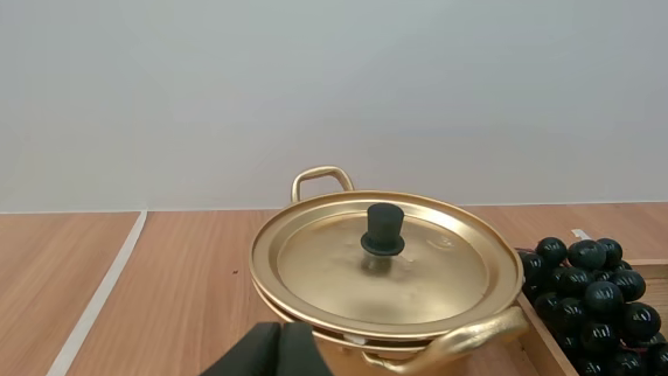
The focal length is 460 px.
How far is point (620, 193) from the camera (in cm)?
52.0
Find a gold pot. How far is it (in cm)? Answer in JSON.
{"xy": [399, 300], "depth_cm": 24.9}
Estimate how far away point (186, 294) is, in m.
0.37
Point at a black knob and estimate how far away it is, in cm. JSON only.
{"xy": [382, 241], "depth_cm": 28.0}
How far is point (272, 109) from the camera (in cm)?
44.2
